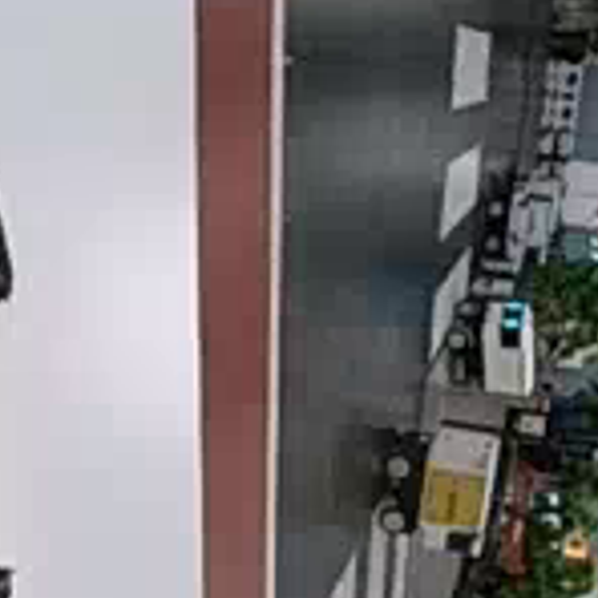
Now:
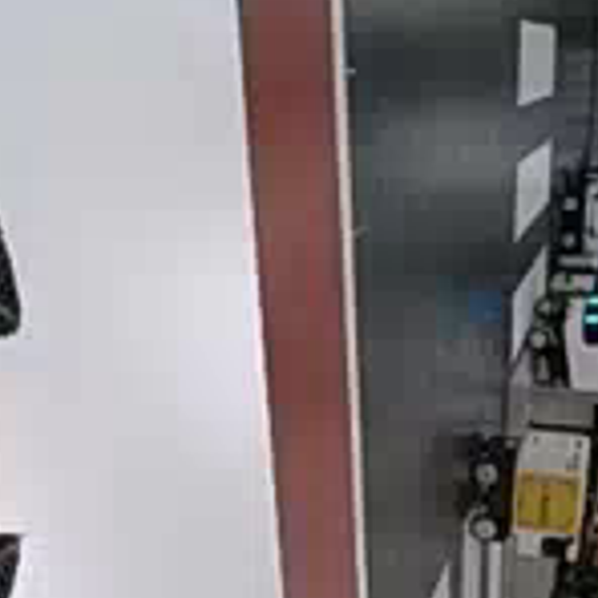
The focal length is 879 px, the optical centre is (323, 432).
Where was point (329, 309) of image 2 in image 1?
[254, 293]
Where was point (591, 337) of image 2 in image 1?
[508, 341]
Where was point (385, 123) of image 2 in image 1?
[320, 115]
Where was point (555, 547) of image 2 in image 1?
[459, 542]
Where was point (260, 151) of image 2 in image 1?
[196, 132]
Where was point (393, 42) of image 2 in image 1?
[333, 36]
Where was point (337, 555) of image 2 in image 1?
[248, 537]
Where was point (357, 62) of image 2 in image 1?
[295, 52]
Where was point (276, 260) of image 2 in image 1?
[205, 241]
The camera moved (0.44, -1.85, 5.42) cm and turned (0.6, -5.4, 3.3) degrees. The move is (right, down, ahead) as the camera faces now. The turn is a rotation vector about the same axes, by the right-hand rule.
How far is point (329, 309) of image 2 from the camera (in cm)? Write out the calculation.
In image 1: (254, 293)
Lens distortion: small
Corrected for the turn = (254, 293) rotated by (-0.6, 5.4, -3.3) degrees = (329, 305)
Disparity in y = 305 − 309 = -4 px, too small to triangulate
Depth by eye ≈ 290.3 cm
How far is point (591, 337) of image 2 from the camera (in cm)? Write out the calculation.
In image 1: (508, 341)
Lens distortion: small
Corrected for the turn = (508, 341) rotated by (-0.6, 5.4, -3.3) degrees = (591, 335)
Disparity in y = 335 − 337 = -2 px, too small to triangulate
Depth by eye ≈ 703.4 cm
